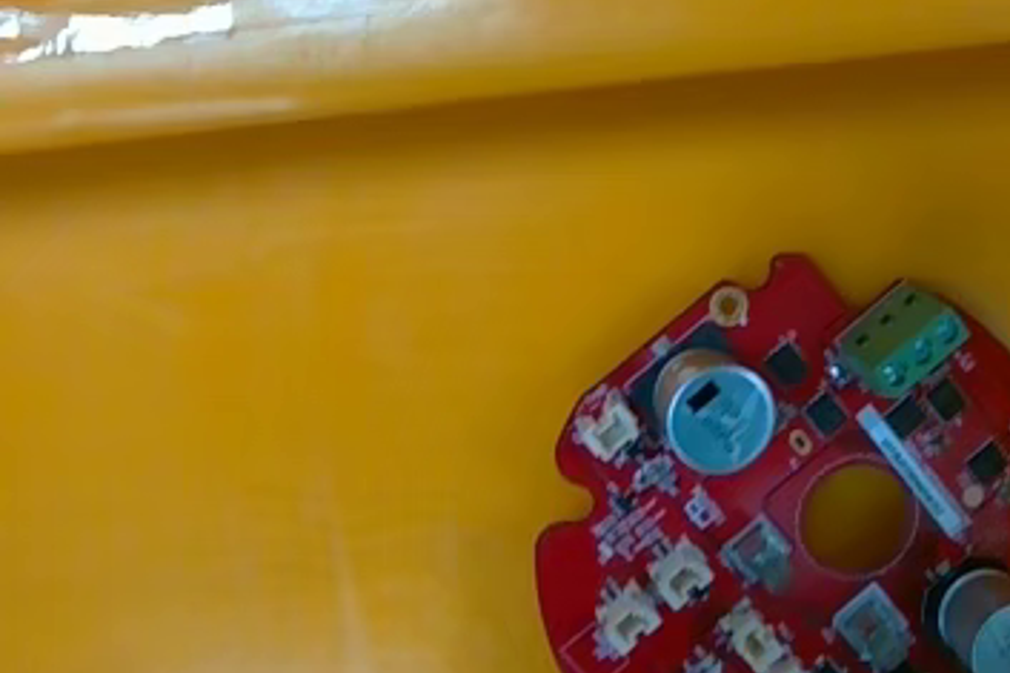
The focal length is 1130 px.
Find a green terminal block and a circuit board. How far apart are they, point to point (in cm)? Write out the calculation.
Green terminal block: pixel (902, 333), depth: about 17.1 cm
Circuit board: pixel (699, 599), depth: about 18.1 cm
Gap across the image: about 5.3 cm
Depth gap = 18.1 - 17.1 = 1.0 cm
Straight-line distance = sqrt(gap across the image^2 + depth gap^2) = sqrt(5.3^2 + 1.0^2) = 5.4 cm
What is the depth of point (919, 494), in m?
0.188
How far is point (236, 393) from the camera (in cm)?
18.4
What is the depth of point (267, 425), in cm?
18.6
